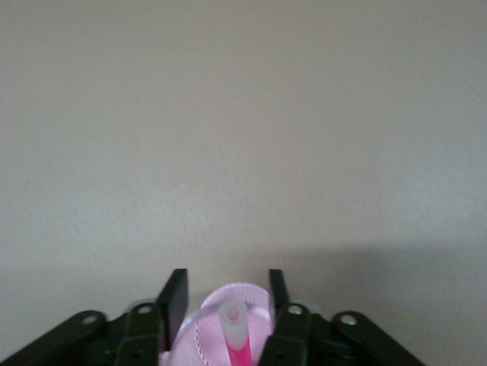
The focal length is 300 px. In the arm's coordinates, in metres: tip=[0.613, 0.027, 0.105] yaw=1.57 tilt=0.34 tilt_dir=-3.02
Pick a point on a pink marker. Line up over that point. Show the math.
Pink marker: pixel (237, 340)
Where the gripper would land: (227, 298)
Offset right in the picture ≈ 0.006 m
Offset up in the picture ≈ -0.019 m
Picture right, in the arm's axes = (cos(yaw), sin(yaw)) = (cos(1.57), sin(1.57)) = (0.001, 1.000)
Picture up, in the arm's axes = (-sin(yaw), cos(yaw)) = (-1.000, 0.001)
Move = offset right * picture right + offset up * picture up = 0.006 * (0.001, 1.000) + (-0.019) * (-1.000, 0.001) = (0.019, 0.006) m
New position = tip + move = (0.613, 0.027) + (0.019, 0.006) = (0.632, 0.033) m
Distance to move = sqrt(0.019^2 + 0.006^2) = 0.01992 m
Lined up to begin with (within 0.02 m)? 0.01992 < 0.02, so yes
